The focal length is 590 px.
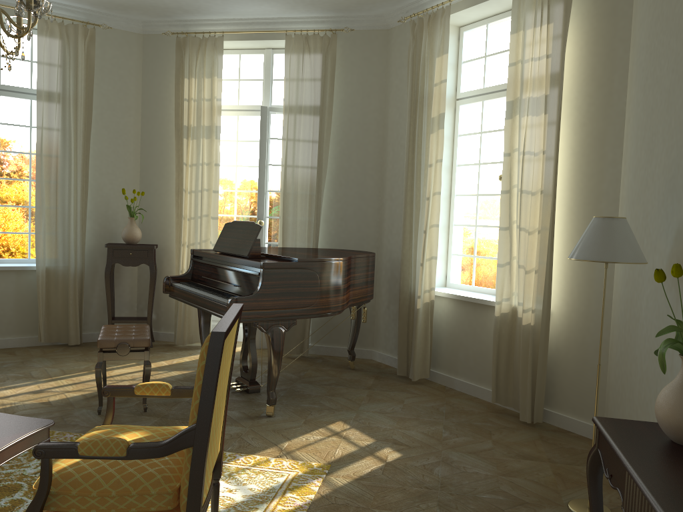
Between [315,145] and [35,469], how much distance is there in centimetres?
400

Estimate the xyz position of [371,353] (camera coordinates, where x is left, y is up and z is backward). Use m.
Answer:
(-0.33, -1.04, -6.36)

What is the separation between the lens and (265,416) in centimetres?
440

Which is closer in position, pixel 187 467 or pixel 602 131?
pixel 187 467

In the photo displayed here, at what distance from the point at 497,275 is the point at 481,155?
4.46 ft

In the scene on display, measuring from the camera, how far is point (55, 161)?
6170 mm

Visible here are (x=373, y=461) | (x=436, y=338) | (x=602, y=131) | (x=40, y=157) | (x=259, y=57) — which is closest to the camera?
(x=373, y=461)

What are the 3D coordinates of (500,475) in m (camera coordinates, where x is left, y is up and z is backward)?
(-0.95, -1.31, -3.53)

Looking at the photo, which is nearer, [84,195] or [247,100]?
[84,195]

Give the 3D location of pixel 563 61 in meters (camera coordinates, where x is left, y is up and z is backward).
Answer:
(-1.58, 1.38, -4.20)

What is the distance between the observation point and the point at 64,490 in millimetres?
2005

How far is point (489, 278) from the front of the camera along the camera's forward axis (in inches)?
214

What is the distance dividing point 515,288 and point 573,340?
0.61 metres

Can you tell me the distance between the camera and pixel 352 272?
5083 millimetres

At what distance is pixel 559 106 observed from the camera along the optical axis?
13.9 feet

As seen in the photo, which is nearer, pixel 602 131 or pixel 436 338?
pixel 602 131

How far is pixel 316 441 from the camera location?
3949 mm

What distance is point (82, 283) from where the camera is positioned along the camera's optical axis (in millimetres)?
6438

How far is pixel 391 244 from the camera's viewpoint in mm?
6122

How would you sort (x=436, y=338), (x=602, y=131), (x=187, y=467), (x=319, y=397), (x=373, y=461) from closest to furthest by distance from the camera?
(x=187, y=467), (x=373, y=461), (x=602, y=131), (x=319, y=397), (x=436, y=338)

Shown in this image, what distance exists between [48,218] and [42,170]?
501 millimetres

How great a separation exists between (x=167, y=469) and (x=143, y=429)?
374mm

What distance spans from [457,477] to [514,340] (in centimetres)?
156
